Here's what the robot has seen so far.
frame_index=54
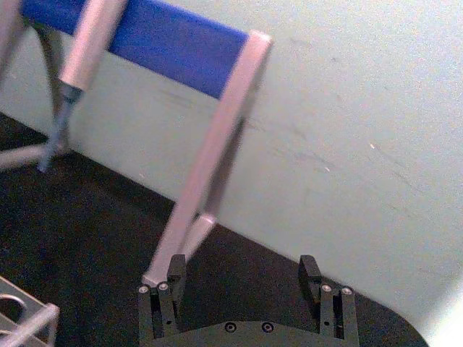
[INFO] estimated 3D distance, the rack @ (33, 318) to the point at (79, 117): 38.7cm
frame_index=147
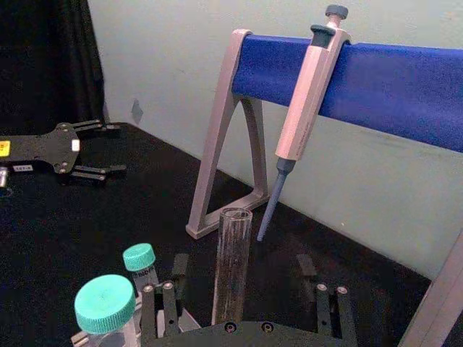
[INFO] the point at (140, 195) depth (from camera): 50.2cm
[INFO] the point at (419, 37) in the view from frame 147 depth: 29.9cm
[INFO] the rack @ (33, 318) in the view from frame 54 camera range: 16.8cm
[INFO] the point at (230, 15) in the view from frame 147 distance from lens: 46.9cm
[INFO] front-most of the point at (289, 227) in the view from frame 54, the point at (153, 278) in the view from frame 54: the point at (153, 278) in the view from frame 54
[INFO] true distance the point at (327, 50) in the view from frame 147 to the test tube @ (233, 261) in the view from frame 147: 19.0cm
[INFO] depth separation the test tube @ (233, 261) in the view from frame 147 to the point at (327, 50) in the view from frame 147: 8.2cm
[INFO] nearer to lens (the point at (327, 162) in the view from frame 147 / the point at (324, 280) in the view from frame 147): the point at (324, 280) in the view from frame 147
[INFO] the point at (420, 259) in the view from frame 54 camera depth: 39.2cm
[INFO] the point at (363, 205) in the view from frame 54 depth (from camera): 39.2cm
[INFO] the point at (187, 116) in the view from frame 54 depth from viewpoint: 42.9cm
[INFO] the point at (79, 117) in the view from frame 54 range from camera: 48.2cm
